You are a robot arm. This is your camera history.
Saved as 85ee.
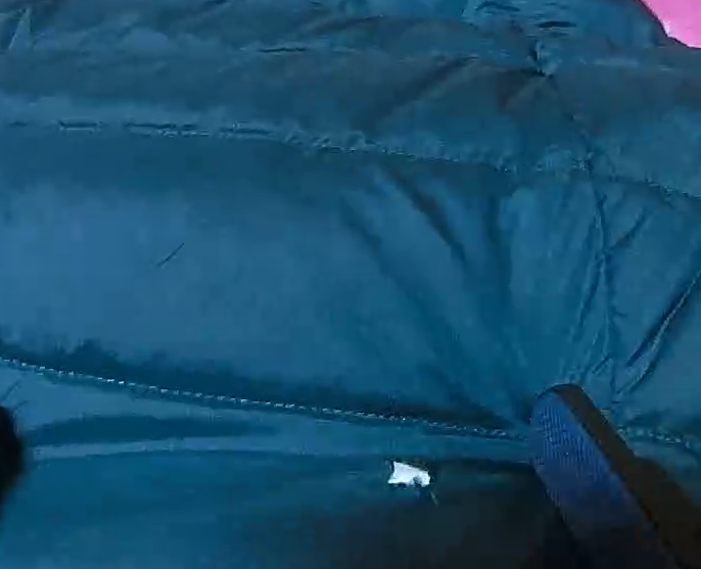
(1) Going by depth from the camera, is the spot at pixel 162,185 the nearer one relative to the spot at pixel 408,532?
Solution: No
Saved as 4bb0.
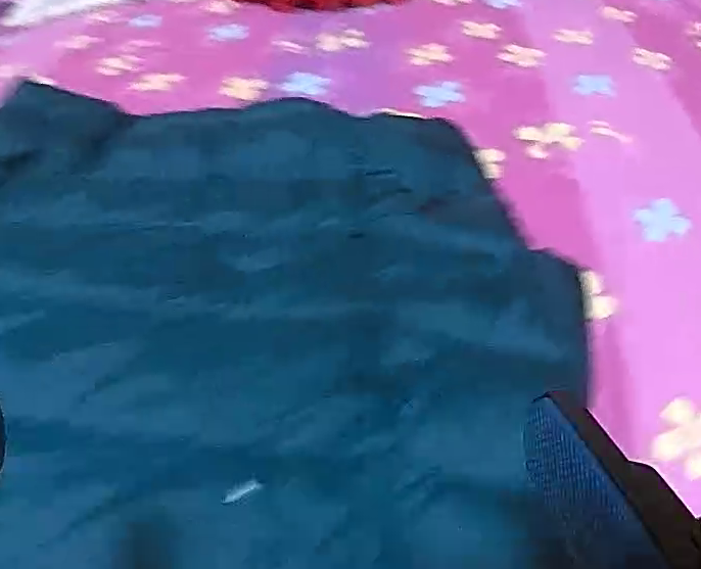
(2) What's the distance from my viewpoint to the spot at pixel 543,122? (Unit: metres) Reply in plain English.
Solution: The spot at pixel 543,122 sits about 0.435m away.
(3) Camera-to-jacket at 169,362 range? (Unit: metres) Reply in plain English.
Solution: 0.202m from the camera.
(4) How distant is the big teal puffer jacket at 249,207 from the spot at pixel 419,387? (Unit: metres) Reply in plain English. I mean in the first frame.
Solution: roughly 0.048m
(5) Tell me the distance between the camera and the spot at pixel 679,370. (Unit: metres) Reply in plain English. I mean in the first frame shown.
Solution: The camera is 0.118m from the spot at pixel 679,370.
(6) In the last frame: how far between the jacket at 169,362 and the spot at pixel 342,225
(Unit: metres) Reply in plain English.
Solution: Straight line: 0.102m.
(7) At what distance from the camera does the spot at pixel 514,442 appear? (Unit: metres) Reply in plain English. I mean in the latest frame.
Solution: I'd say 0.186m.
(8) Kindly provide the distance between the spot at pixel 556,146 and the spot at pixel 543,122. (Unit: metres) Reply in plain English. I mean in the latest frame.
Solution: It's about 0.033m.
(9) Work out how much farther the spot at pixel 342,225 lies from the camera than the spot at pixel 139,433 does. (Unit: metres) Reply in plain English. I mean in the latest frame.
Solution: My estimate is 0.087m.
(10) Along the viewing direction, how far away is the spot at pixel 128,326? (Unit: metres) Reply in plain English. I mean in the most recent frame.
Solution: Approximately 0.212m.
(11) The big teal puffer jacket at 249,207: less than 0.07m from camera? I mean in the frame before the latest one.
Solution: No
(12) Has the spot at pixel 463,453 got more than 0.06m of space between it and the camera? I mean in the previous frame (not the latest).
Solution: Yes
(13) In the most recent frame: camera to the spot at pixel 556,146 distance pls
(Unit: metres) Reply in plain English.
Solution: It's roughly 0.411m from the lens.
